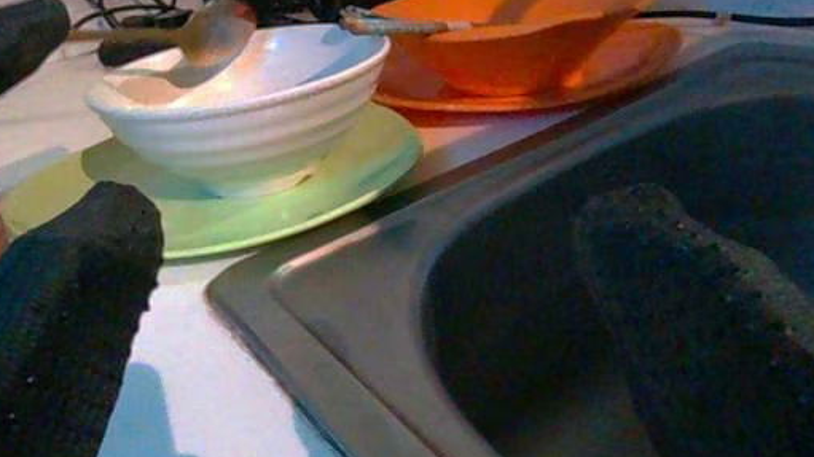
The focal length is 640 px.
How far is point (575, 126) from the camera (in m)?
0.367
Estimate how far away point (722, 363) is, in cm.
6.9
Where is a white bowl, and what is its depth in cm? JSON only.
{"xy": [254, 131], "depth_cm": 27.8}
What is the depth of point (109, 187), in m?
0.094
